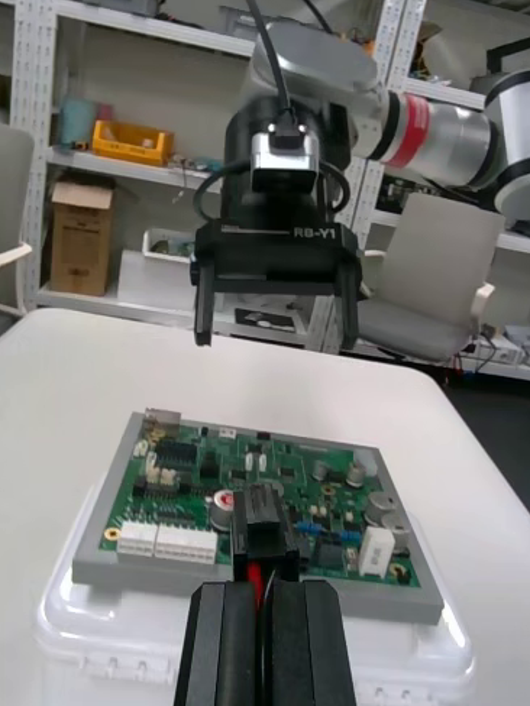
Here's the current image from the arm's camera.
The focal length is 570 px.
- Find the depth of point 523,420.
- Approx. 2.814m.
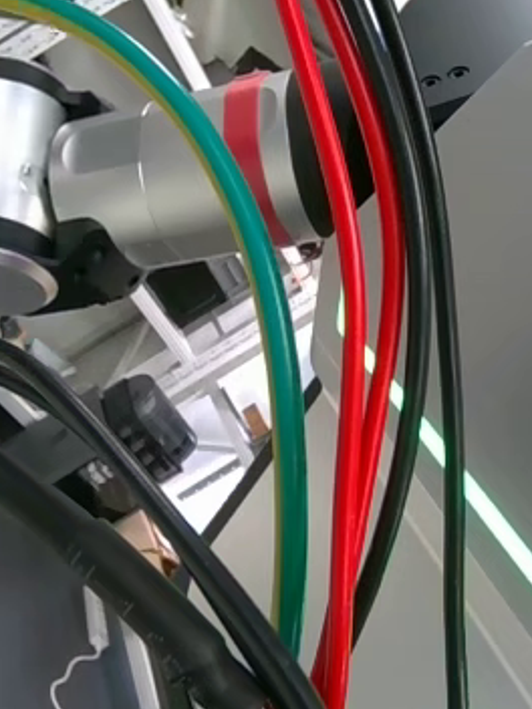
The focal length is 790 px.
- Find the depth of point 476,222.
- Approx. 0.221m.
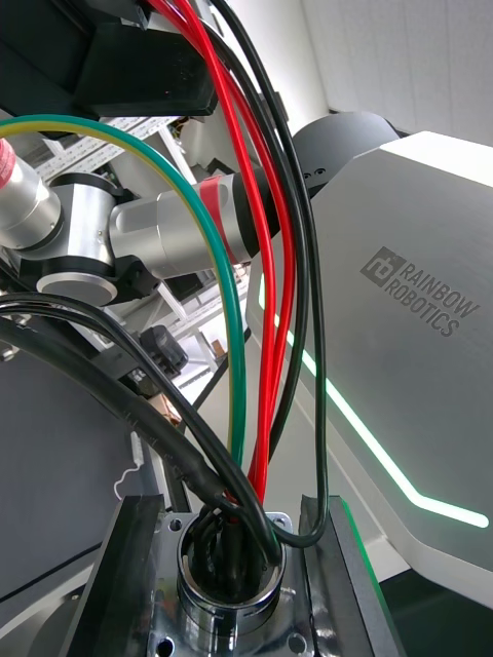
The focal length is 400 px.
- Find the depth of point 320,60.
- Approx. 3.112m.
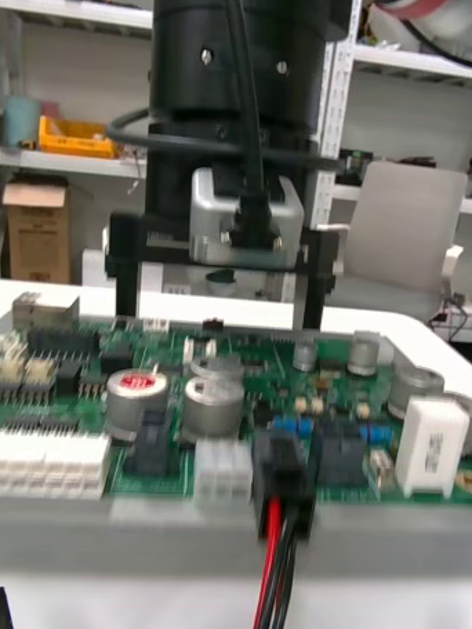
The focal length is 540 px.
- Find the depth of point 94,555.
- Approx. 0.126m.
